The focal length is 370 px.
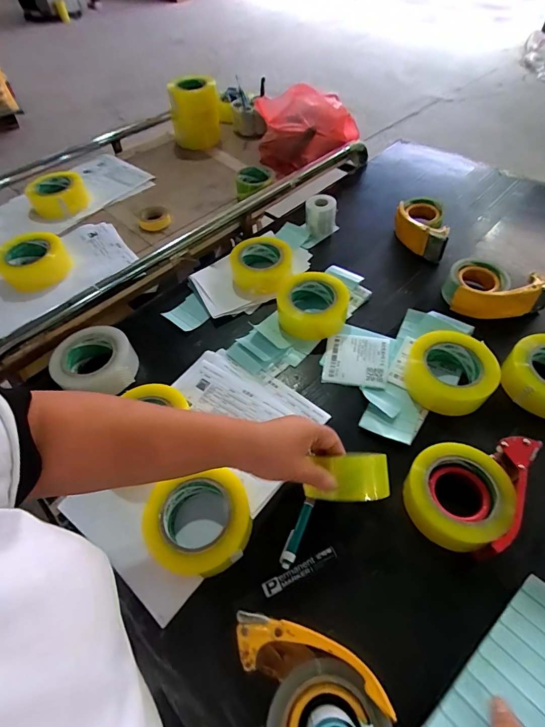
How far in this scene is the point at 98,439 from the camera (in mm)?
345

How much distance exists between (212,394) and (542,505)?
49.1 cm

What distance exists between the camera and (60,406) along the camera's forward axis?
340 millimetres

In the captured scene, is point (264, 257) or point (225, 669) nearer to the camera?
point (225, 669)

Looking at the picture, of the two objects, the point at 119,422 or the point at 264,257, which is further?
the point at 264,257

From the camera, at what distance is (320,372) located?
64.3cm

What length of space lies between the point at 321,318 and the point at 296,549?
1.235ft

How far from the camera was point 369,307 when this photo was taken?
73.0 cm

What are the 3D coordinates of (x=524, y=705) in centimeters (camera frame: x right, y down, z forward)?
(24.4, 33.0, 36.0)

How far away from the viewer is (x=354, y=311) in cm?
72.3

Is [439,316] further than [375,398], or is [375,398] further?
[439,316]

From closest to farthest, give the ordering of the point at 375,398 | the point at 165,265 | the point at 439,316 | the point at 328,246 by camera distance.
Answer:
the point at 375,398, the point at 439,316, the point at 165,265, the point at 328,246

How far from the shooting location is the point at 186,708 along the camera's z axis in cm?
39.9

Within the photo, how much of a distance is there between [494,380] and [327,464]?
0.967 feet

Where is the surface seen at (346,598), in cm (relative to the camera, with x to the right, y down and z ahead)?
(8.8, 28.0, 44.4)

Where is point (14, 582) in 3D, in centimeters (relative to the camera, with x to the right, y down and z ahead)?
(-14.7, 12.4, 21.2)

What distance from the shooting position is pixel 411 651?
40.3 cm

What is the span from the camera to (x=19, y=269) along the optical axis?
702mm

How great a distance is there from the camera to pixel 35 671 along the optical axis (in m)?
0.194

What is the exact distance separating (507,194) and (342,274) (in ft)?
1.685

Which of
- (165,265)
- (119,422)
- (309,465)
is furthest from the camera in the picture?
(165,265)

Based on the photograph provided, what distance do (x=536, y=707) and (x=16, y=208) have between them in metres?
1.184

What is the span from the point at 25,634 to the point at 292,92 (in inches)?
41.16
